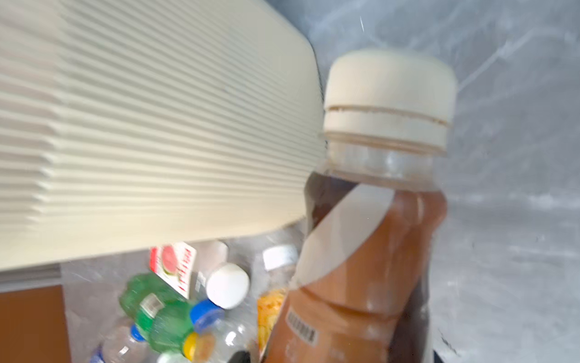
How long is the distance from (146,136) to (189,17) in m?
0.076

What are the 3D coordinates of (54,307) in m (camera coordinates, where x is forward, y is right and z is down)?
(0.806, -0.543, 0.279)

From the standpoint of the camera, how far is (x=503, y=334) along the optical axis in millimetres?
178

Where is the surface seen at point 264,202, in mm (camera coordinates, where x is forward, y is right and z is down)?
(246, -18, 16)

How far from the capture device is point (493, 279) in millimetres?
185

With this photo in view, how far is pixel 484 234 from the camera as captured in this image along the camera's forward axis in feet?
0.629

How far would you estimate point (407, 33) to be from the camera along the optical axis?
24.7 cm

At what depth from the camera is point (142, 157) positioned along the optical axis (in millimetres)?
165

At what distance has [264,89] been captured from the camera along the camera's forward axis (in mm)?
235

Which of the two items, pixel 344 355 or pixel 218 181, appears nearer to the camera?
pixel 344 355

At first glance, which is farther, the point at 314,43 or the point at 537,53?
the point at 314,43

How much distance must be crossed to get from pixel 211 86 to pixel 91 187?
8.2 centimetres

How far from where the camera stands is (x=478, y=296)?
0.624ft

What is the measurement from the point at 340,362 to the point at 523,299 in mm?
180

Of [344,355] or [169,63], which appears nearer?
[344,355]

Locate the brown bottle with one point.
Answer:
(362, 256)

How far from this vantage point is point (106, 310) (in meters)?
0.610
